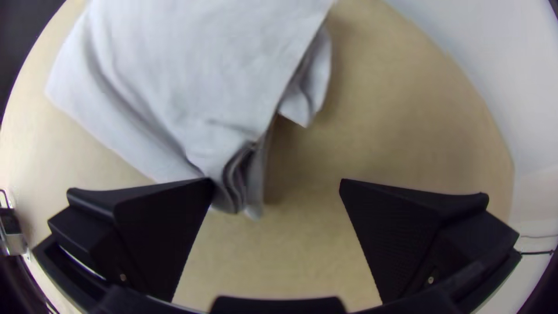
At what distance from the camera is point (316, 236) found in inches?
5.64

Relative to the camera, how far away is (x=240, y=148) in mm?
112

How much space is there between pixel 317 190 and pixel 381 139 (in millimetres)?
80

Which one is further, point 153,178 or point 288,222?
point 288,222

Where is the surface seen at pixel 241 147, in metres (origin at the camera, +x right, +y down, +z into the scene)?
(-0.021, 0.009, 0.112)

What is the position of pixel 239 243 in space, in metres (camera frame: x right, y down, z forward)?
(-0.030, 0.085, 0.134)

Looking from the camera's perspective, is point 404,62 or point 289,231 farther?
point 404,62

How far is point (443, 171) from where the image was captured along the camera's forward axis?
17.9cm

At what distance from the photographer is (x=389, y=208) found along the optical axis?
62 millimetres

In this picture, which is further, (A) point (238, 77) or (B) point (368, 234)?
(A) point (238, 77)

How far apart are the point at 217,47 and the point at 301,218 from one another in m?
0.151

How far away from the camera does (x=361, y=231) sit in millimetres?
82

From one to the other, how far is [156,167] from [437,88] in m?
0.329

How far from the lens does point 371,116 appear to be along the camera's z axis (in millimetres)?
176

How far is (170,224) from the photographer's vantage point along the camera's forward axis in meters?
0.063

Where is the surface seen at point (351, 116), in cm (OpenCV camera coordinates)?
(6.6, -1.5, 17.2)

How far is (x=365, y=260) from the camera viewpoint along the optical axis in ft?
0.469

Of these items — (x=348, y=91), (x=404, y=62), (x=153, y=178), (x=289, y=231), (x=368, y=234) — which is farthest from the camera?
(x=404, y=62)

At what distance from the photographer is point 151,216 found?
5.3 centimetres

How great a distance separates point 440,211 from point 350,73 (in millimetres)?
168

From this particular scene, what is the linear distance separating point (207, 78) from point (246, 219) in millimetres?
109

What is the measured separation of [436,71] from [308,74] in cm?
23.0

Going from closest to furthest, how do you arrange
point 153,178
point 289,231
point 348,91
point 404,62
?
point 153,178, point 289,231, point 348,91, point 404,62
